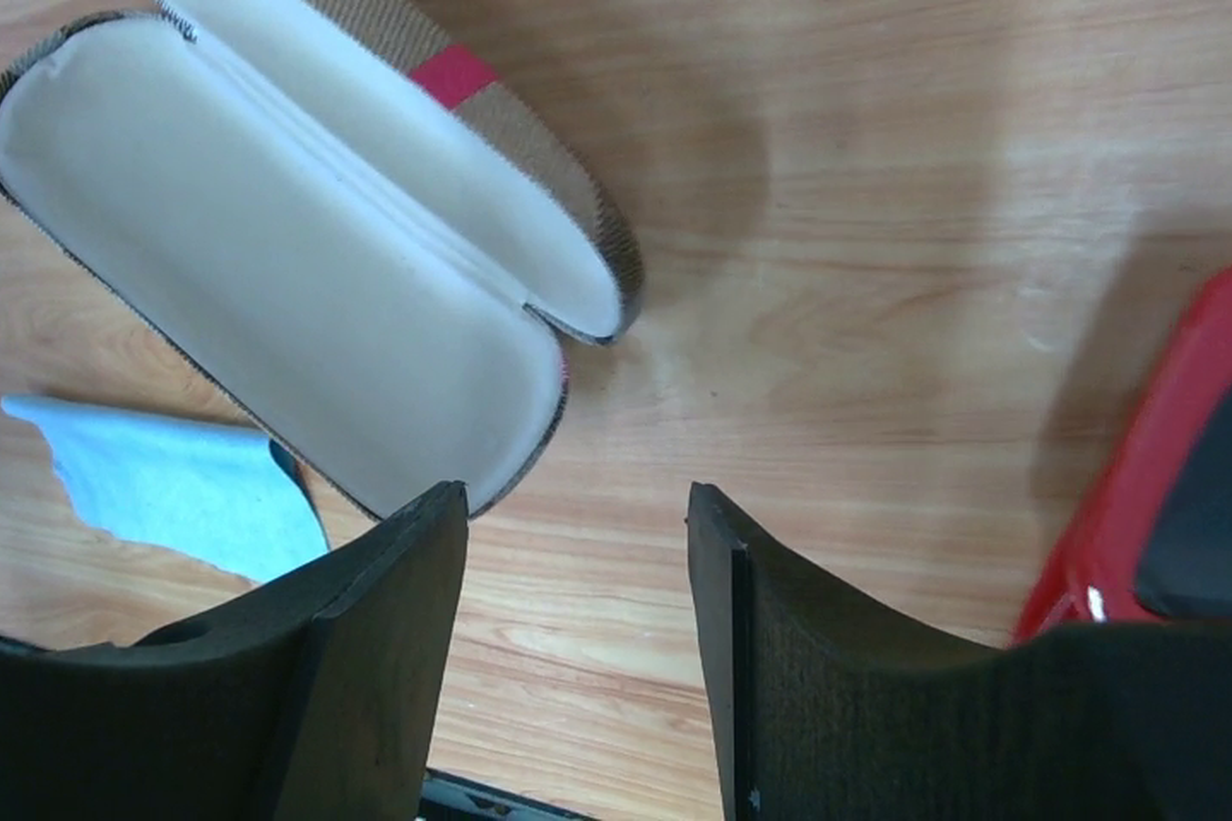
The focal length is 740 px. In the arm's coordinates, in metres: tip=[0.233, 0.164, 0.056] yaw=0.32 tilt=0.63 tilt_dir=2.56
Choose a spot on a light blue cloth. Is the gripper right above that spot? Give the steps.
Light blue cloth: pixel (185, 486)
Spot straight below the gripper: (648, 429)
Offset right in the picture ≈ -0.182 m
Offset up in the picture ≈ -0.056 m
Picture right, in the arm's axes = (cos(yaw), sin(yaw)) = (cos(0.32), sin(0.32)) = (0.949, 0.315)
Picture up, in the arm's axes = (-sin(yaw), cos(yaw)) = (-0.315, 0.949)
Move = offset right × picture right + offset up × picture up = -0.182 × (0.949, 0.315) + (-0.056) × (-0.315, 0.949) = (-0.155, -0.110) m
Target = tip + move = (0.233, 0.164) + (-0.155, -0.110) = (0.078, 0.054) m
Distance to move = √((-0.155)² + (-0.110)²) = 0.190 m
Lined up (within 0.02 m)? 0.190 ≥ 0.02, so no
